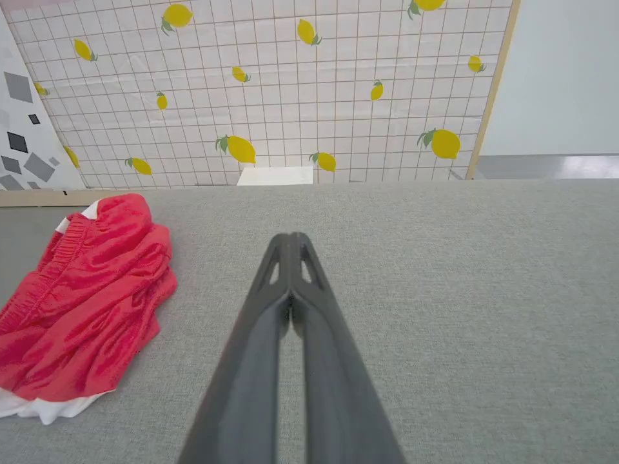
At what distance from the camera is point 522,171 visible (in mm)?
1140

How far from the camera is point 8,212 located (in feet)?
3.477

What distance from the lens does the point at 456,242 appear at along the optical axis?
0.330m

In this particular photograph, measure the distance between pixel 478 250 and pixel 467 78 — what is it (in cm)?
67.3

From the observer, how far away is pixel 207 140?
904 millimetres

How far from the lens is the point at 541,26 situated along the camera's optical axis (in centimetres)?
88.1

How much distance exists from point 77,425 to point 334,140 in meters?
0.842

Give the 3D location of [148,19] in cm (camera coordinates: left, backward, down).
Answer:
(39.1, -70.4, -52.2)

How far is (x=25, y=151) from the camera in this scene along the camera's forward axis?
36.00 inches

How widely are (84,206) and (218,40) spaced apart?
76.8 centimetres

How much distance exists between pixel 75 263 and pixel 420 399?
28.3 centimetres

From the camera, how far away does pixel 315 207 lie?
0.393 m

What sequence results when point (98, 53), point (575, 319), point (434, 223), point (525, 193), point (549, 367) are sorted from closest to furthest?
point (549, 367) < point (575, 319) < point (434, 223) < point (525, 193) < point (98, 53)

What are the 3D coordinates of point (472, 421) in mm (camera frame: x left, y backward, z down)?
(-99, -203, 116)

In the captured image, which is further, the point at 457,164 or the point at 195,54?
the point at 457,164

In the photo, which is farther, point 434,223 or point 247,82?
point 247,82

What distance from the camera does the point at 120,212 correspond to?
300 millimetres

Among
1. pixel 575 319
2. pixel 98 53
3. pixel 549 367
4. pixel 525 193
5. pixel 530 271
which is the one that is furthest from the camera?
pixel 98 53

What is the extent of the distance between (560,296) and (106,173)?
3.777ft

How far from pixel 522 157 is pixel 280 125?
0.851 metres

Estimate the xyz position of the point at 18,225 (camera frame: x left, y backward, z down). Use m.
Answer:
(1.038, -1.001, -0.022)

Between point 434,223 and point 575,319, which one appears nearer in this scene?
point 575,319

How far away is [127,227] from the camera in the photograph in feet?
0.946
